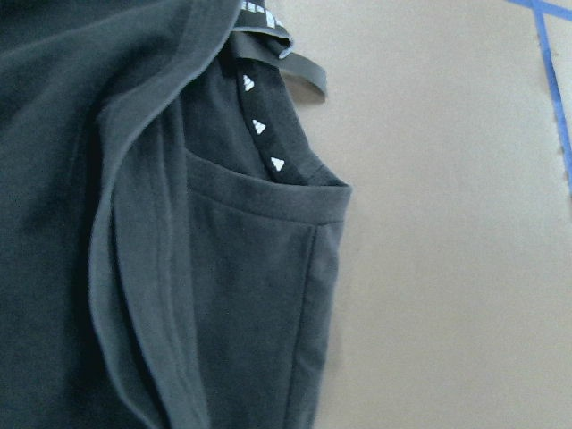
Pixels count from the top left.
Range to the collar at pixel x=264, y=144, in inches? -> It's 7.4 in away.
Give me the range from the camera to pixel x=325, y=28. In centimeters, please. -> Close to 21.8 cm.
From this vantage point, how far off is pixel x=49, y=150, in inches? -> Close to 5.5 in.
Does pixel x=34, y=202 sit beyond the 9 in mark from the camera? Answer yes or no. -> No
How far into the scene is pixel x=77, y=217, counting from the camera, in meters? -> 0.145 m, roughly.
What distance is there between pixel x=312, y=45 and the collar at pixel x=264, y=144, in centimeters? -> They're about 6.5 cm apart.
